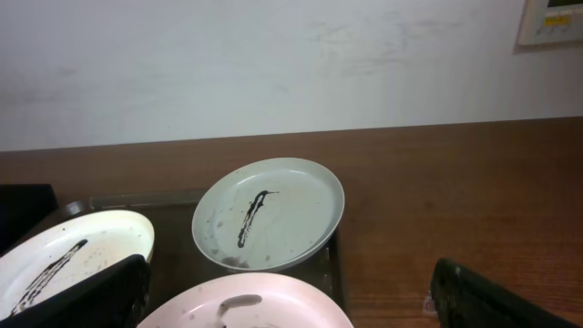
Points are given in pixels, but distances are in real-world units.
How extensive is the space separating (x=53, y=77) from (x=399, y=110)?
72.8 cm

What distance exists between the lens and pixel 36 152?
2.291 feet

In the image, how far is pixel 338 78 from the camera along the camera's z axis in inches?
22.62

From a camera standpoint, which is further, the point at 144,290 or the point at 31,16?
the point at 31,16

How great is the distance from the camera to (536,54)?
1.715ft

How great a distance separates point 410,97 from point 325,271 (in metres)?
0.420

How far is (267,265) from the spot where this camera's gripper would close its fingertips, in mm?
231

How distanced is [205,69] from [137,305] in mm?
561

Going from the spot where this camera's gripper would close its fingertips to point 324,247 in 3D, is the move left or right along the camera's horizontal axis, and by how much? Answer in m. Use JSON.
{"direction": "right", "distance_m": 0.040}

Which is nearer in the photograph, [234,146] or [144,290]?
[144,290]

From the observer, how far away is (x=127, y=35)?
568 millimetres

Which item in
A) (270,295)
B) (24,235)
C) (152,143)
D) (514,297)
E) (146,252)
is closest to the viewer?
(514,297)

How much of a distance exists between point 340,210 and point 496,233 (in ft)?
0.563

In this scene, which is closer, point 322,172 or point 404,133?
point 322,172

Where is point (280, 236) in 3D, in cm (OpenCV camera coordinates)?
(-1.0, 8.6, 34.7)

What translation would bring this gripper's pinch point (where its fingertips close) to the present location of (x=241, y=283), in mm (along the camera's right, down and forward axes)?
(-44, 80, 185)

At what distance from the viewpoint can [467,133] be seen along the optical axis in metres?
0.546

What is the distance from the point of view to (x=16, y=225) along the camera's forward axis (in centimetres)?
39.5

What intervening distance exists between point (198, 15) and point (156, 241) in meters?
0.408

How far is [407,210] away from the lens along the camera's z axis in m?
0.375

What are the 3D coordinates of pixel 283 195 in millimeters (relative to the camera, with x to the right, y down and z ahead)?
(-7, 45, 410)

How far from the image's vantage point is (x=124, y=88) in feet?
2.038

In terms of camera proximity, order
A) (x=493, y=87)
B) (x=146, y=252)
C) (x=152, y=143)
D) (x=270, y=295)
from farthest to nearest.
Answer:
(x=152, y=143) → (x=493, y=87) → (x=146, y=252) → (x=270, y=295)

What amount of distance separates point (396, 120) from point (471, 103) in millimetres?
143

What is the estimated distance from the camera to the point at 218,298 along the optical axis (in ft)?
0.901

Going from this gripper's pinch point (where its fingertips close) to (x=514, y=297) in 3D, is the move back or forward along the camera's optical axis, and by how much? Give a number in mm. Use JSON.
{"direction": "back", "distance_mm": 28}

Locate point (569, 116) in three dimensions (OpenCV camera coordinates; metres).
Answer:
(0.545, -0.090, 0.568)
